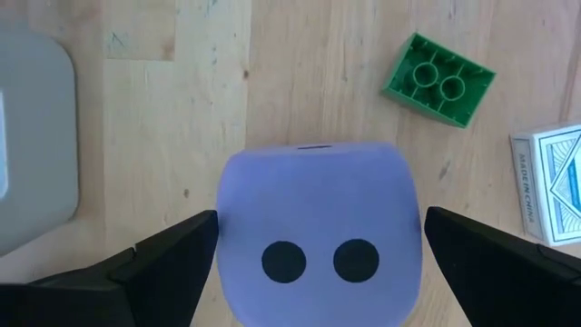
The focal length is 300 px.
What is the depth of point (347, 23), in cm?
17.3
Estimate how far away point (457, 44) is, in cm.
17.1
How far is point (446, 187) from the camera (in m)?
0.182
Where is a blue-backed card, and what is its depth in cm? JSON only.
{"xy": [549, 182], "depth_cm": 16.0}
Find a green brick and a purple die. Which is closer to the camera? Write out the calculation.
Green brick: pixel (439, 81), depth: about 15.7 cm
Purple die: pixel (320, 231), depth: about 10.8 cm
Comparison: 10.8 < 15.7
Answer: purple die
